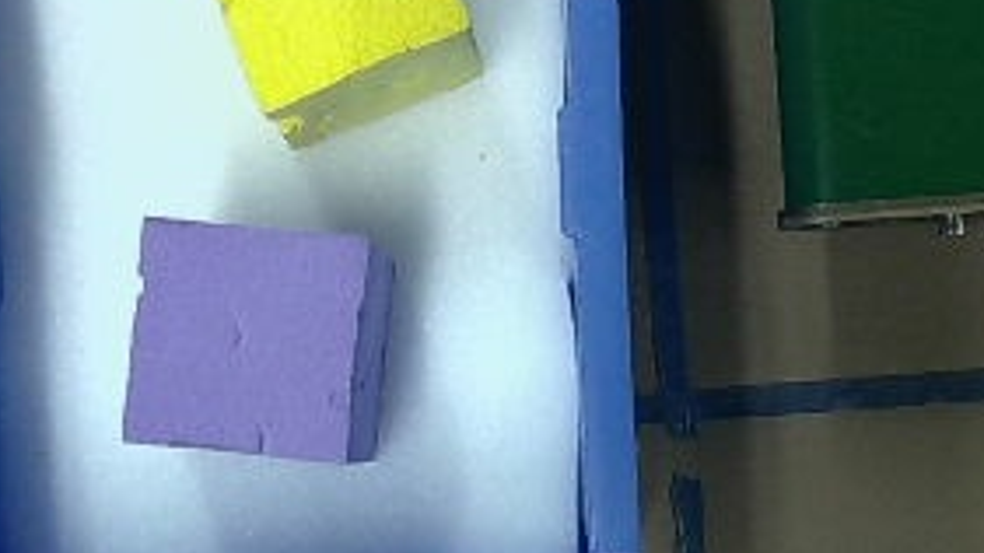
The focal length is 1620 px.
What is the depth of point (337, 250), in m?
0.42
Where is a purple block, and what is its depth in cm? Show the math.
Position in the image: (260, 330)
Endpoints: (248, 450), (270, 228)
Apparent span = sqrt((270 - 248)^2 + (450 - 228)^2) = 223 px
Actual span: about 5.8 cm
Depth = focal length * actual span / apparent span = 1620 * 5.8 / 223 = 42.1 cm
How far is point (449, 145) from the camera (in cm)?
47.1
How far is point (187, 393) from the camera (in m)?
0.42
